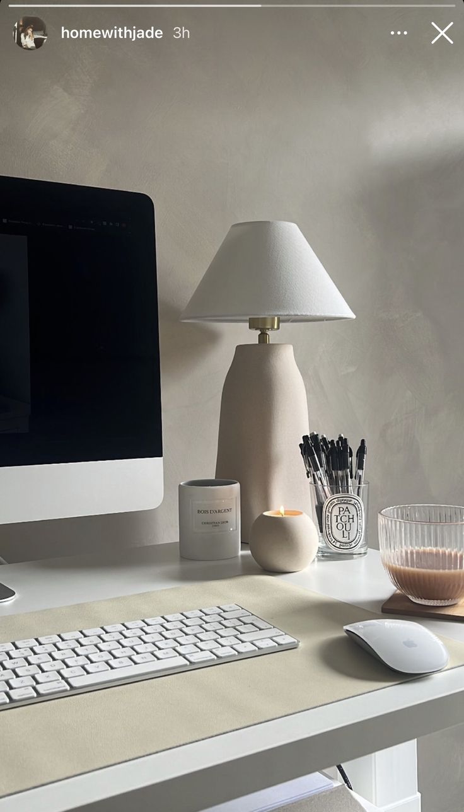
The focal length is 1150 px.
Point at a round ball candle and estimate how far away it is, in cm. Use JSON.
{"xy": [284, 540], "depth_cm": 139.5}
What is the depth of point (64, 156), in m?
1.649
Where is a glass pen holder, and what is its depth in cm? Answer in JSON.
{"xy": [340, 519], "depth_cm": 150.2}
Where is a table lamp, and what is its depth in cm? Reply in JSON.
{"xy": [266, 369], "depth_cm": 157.6}
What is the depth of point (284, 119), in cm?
185.7
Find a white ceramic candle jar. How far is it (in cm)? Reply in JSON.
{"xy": [208, 519], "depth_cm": 147.2}
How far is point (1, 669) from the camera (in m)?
1.089
